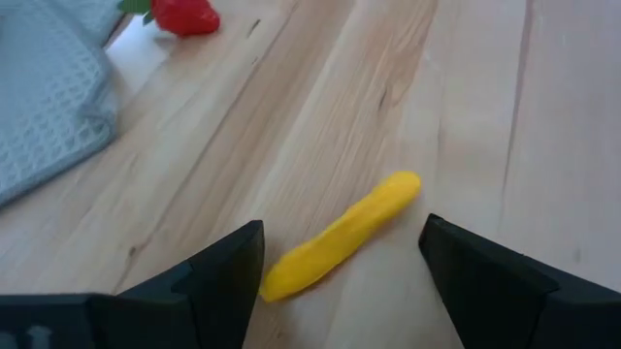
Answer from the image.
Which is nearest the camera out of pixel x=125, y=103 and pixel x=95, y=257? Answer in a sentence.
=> That's pixel x=95, y=257.
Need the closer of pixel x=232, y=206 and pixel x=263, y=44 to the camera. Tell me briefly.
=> Pixel x=232, y=206, I think.
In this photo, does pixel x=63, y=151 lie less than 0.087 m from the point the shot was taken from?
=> no
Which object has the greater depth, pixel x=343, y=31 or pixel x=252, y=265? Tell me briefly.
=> Pixel x=343, y=31.
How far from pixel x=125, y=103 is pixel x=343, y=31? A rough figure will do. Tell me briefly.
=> Close to 0.12 m.
